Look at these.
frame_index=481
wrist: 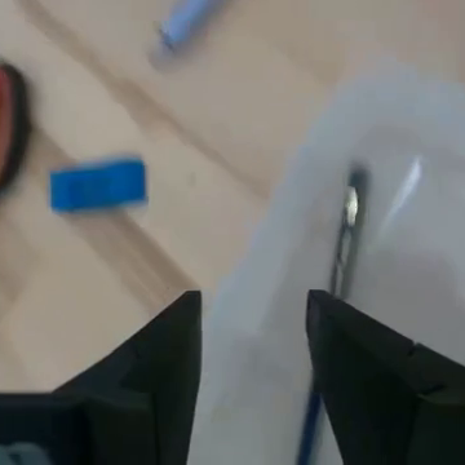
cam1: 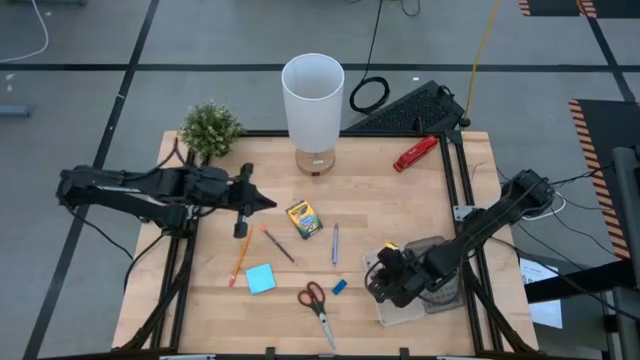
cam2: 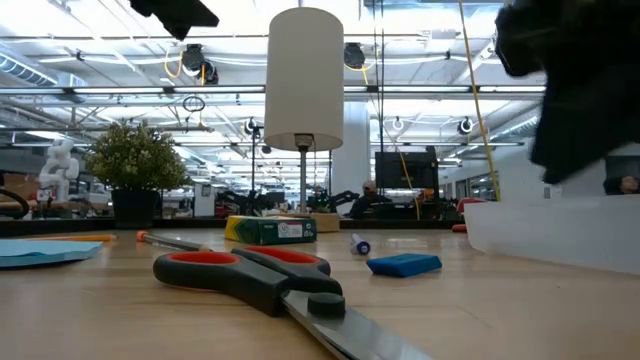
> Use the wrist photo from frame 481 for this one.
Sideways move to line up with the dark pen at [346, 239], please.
Right: 0.038 meters
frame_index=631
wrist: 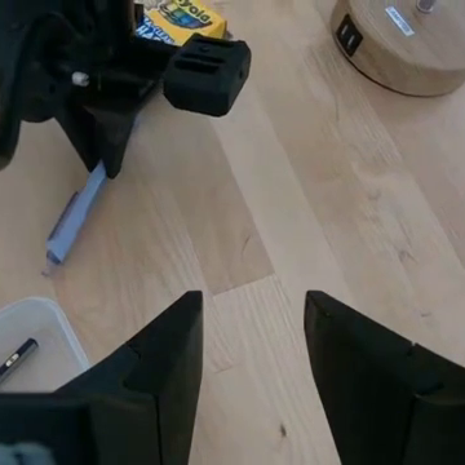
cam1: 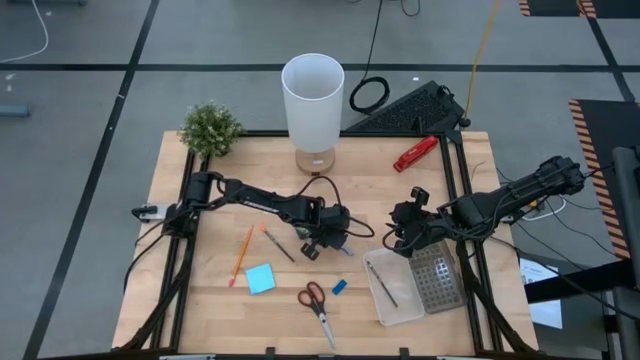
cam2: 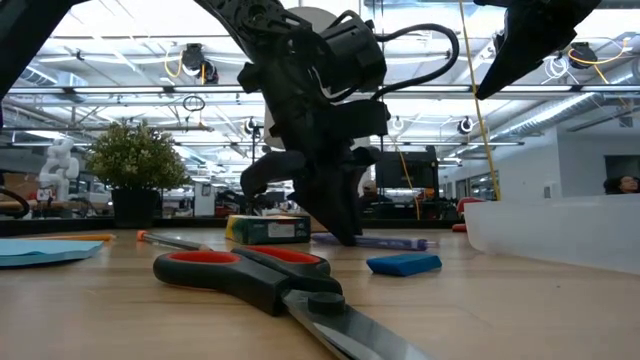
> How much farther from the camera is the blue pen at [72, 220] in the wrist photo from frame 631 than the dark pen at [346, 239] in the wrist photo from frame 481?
0.116 meters
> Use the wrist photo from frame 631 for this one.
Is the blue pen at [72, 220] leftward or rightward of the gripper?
Left
